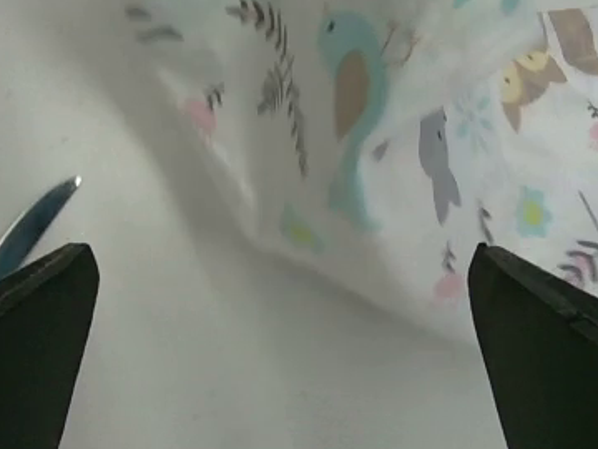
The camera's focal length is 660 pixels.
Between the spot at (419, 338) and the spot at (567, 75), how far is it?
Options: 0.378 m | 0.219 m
0.219 m

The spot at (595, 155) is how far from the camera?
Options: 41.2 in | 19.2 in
19.2 in

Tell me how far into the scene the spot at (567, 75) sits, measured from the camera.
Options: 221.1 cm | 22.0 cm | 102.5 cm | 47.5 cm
47.5 cm

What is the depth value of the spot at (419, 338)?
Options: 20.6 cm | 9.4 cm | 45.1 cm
45.1 cm

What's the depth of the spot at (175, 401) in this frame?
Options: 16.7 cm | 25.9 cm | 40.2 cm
40.2 cm

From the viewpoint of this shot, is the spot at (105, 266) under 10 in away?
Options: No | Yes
No

